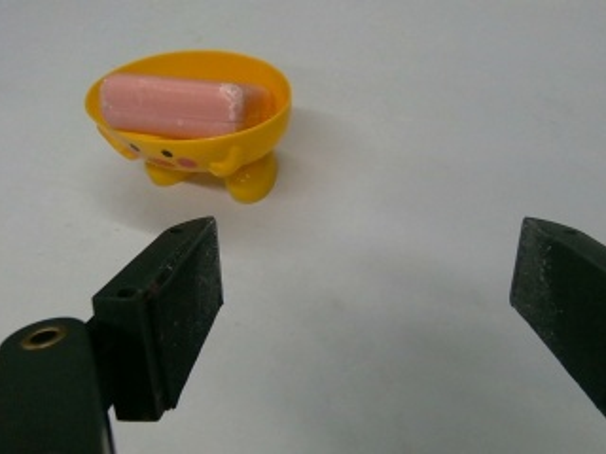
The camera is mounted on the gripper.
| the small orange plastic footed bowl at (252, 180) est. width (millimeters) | 83 |
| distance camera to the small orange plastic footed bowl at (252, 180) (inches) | 9.3 |
